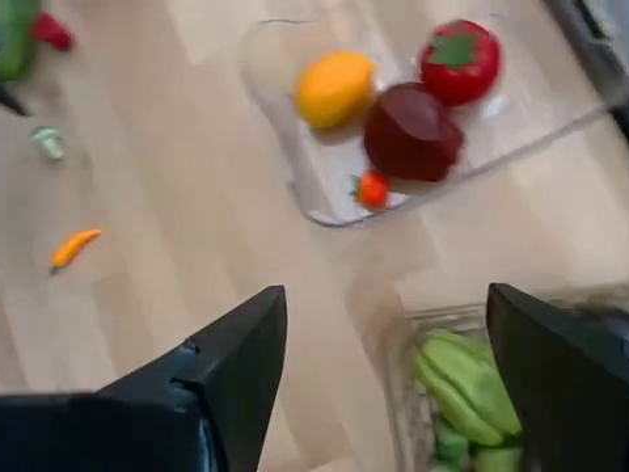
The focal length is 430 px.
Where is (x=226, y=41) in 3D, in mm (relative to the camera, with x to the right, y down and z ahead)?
(-91, -201, 445)

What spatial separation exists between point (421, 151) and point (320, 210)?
11.8 centimetres

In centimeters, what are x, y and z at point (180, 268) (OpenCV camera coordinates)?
(-13.1, 3.1, 42.9)

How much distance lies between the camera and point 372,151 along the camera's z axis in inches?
13.90

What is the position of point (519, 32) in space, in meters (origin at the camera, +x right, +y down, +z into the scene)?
(0.193, -0.192, 0.387)

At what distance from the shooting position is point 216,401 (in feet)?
0.22

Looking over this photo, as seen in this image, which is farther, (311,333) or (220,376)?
(311,333)

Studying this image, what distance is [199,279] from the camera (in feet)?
1.39

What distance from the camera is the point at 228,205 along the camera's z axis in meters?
0.43

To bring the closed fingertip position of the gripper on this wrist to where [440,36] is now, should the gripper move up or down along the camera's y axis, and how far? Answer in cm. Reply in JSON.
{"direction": "up", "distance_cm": 18.0}

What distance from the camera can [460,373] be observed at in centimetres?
31.1

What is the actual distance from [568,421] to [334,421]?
0.34 metres

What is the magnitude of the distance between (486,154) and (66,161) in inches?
16.85

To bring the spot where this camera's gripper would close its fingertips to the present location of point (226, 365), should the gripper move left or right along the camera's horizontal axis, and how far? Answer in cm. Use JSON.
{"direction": "left", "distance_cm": 3.2}

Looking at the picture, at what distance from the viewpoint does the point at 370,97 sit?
380mm

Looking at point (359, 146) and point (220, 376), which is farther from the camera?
point (359, 146)

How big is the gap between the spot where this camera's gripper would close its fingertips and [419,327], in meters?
0.29

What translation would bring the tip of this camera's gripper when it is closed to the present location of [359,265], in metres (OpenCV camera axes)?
(0.025, 0.009, 0.286)

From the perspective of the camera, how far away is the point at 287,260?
0.41 metres

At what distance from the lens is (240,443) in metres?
0.08

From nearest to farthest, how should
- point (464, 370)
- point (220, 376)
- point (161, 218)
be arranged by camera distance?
point (220, 376)
point (464, 370)
point (161, 218)

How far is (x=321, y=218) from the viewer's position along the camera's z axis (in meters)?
0.41

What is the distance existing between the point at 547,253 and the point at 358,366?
0.20 m

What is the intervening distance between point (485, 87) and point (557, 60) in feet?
0.34

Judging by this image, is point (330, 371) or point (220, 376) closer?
point (220, 376)

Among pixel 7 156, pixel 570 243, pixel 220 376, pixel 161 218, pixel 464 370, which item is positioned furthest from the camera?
pixel 7 156
